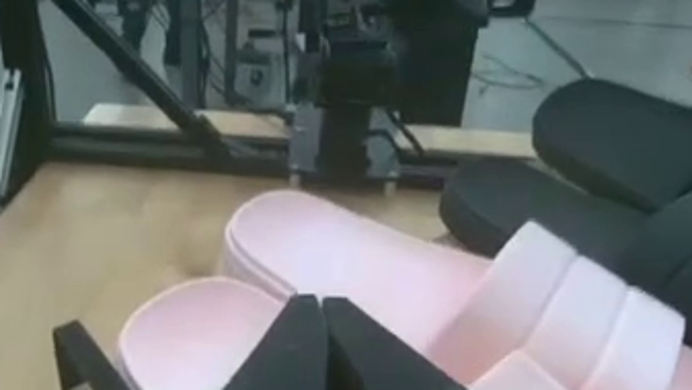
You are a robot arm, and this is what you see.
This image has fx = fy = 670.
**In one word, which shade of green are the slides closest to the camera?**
Pink

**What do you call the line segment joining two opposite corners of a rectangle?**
It is called a diagonal.

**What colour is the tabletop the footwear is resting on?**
Light tan

**Quick one: the pink slides near (471, 331) or the spot at pixel (629, 191), which is farther out from the camera?**
The spot at pixel (629, 191).

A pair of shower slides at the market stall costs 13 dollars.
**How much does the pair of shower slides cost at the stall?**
13 dollars

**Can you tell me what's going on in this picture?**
Two pairs of slide sandals, one pale and one dark, sit on a table with a dark metal frame and equipment behind them.

